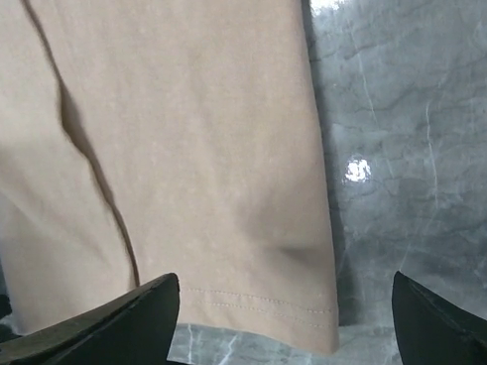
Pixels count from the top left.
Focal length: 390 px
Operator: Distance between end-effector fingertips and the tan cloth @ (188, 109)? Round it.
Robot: 9 centimetres.
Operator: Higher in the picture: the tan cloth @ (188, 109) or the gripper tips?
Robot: The tan cloth @ (188, 109).
